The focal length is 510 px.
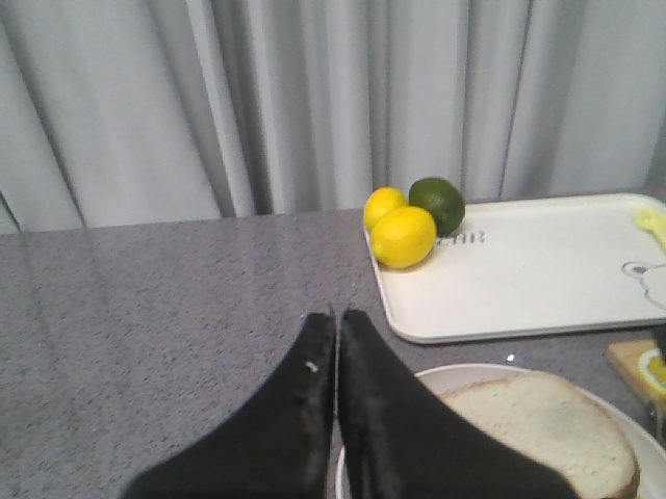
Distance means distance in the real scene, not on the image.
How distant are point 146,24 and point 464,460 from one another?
0.679 m

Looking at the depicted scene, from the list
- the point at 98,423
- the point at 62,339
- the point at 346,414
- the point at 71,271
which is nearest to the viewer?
the point at 346,414

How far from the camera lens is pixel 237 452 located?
64 mm

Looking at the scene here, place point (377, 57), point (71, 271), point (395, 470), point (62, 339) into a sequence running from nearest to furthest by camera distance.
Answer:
1. point (395, 470)
2. point (62, 339)
3. point (71, 271)
4. point (377, 57)

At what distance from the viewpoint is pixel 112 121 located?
2.219ft

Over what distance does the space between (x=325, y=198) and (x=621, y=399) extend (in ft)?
1.587

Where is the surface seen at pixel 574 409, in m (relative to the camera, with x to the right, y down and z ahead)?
(0.144, 0.109, 0.308)

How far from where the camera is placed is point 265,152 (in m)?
0.731

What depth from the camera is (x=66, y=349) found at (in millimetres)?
490

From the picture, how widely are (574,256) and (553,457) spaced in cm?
33.9

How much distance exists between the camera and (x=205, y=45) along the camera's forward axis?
641mm

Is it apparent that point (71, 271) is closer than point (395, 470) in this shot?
No

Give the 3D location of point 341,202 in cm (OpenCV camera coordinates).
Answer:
(1.2, -3.6, 75.4)

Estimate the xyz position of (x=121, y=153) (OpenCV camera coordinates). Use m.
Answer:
(-0.289, -0.099, 0.699)

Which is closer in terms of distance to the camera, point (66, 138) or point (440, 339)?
point (440, 339)

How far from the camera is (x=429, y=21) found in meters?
0.633

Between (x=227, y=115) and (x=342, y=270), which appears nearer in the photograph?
(x=342, y=270)

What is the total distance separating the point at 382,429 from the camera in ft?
0.231

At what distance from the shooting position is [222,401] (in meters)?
0.412

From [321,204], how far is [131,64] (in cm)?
32.0

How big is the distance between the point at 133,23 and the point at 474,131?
0.459 m

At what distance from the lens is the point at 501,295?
0.512 m

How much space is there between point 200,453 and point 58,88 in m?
0.734
